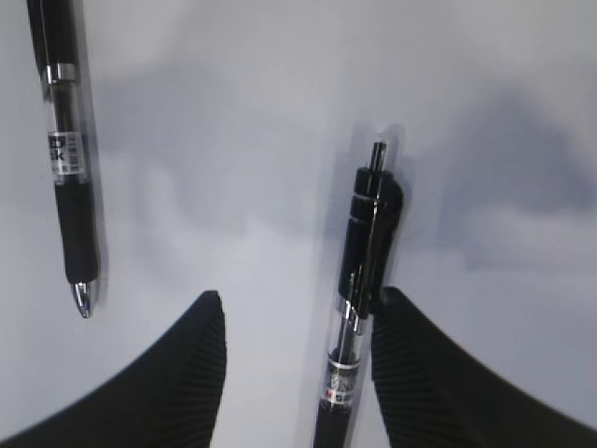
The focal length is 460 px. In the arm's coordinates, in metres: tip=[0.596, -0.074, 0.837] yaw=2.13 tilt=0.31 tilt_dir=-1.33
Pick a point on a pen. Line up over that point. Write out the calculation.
Pen: at (50, 16)
Spot straight below the gripper: (326, 243)
Offset right in the image: about -0.096 m
Offset up in the image: about 0.072 m
Image right, in the arm's axes = (cos(yaw), sin(yaw)) = (cos(2.13), sin(2.13)) = (-0.531, 0.848)
Image up, in the arm's axes = (-sin(yaw), cos(yaw)) = (-0.848, -0.531)
Move = offset right * image right + offset up * image up = -0.096 * (-0.531, 0.848) + 0.072 * (-0.848, -0.531) = (-0.010, -0.120) m
Goal = tip + move = (0.596, -0.074) + (-0.010, -0.120) = (0.586, -0.194) m
Distance to move = sqrt((-0.010)^2 + (-0.120)^2) = 0.120 m
Lined up to begin with (within 0.02 m)? 0.120 >= 0.02, so no
